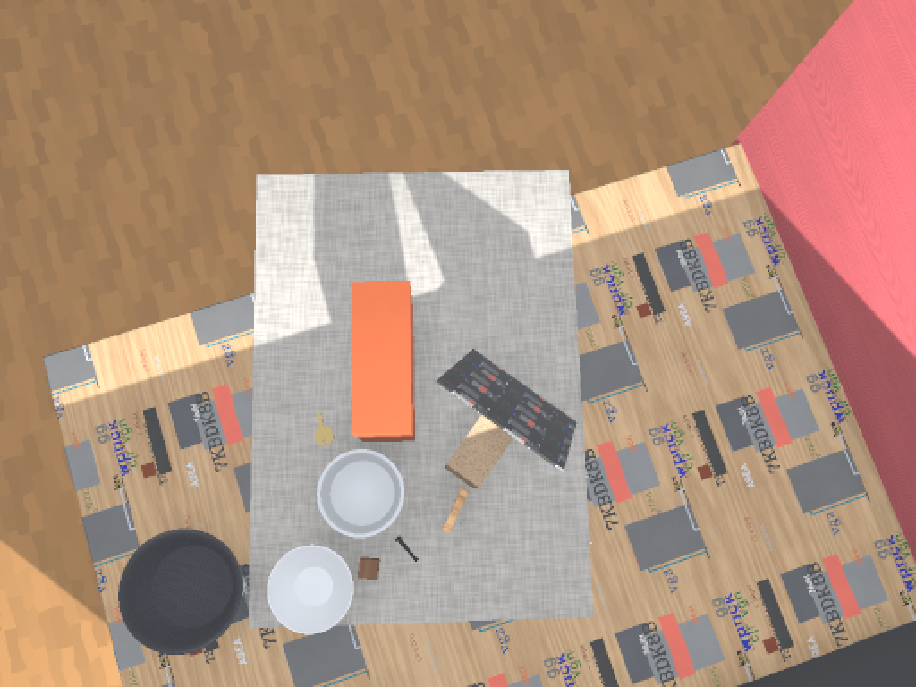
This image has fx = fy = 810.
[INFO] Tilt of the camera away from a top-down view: 11 degrees
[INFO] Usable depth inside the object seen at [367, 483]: 0.027m
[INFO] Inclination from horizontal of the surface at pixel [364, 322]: 0 degrees
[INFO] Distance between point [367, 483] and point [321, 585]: 0.142m
